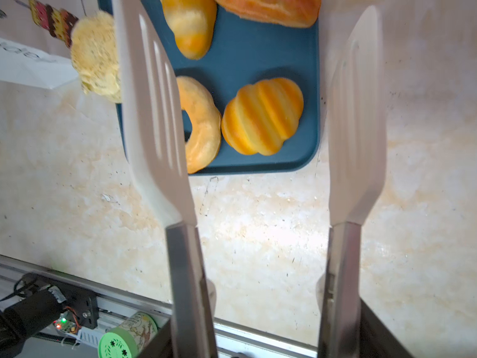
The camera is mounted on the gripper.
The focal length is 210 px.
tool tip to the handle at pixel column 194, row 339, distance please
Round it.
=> 4 cm
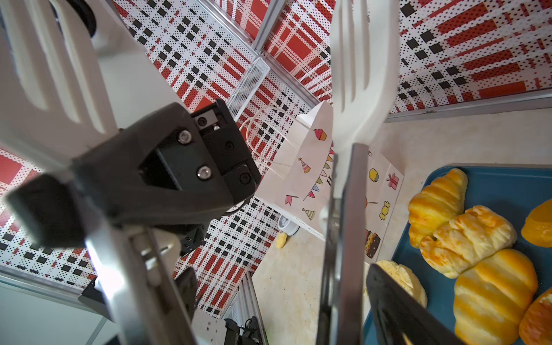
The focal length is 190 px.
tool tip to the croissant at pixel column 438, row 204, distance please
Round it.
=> 35 cm
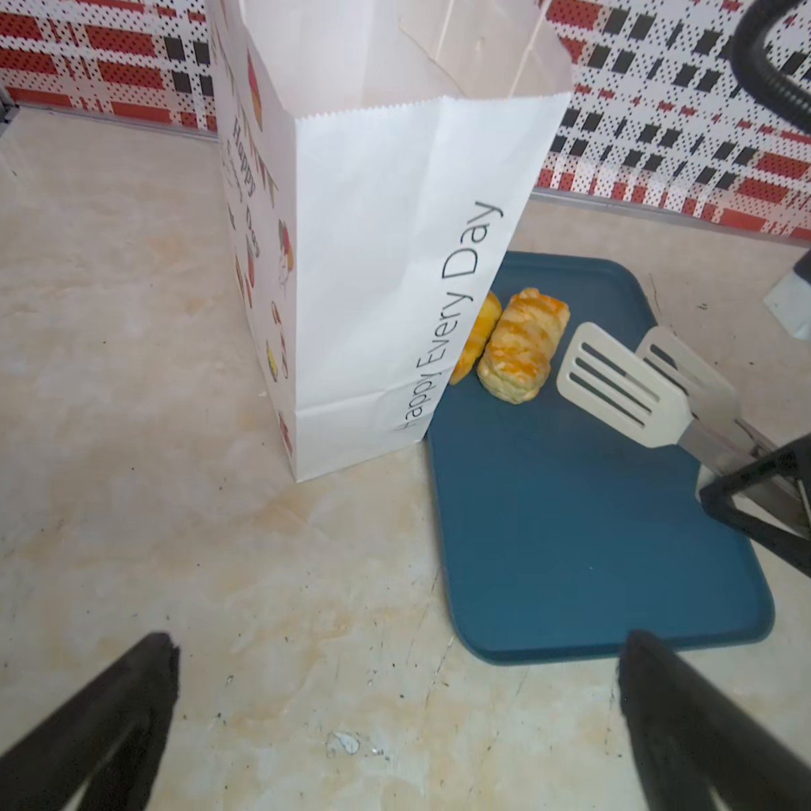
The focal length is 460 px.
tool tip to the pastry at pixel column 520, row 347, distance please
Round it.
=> 34 cm
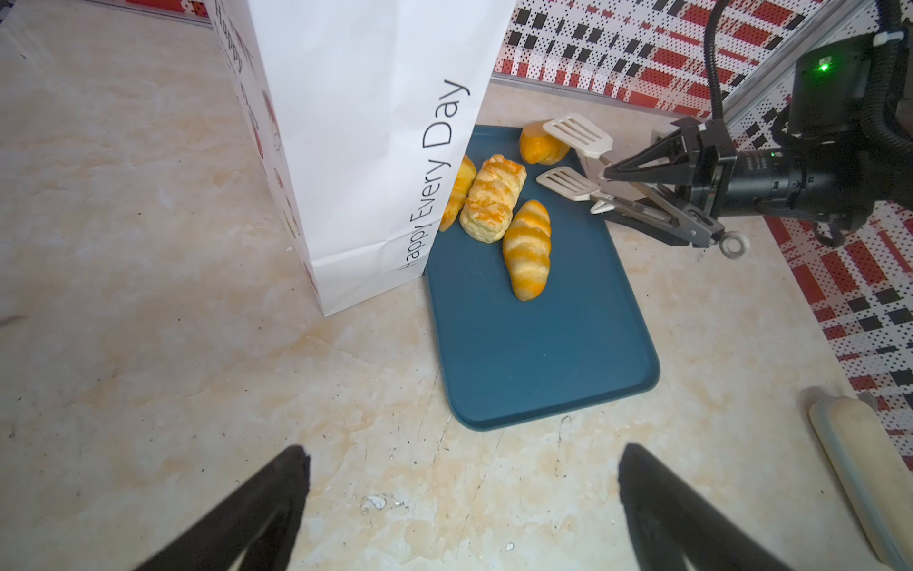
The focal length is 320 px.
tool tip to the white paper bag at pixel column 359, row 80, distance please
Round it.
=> 15 cm
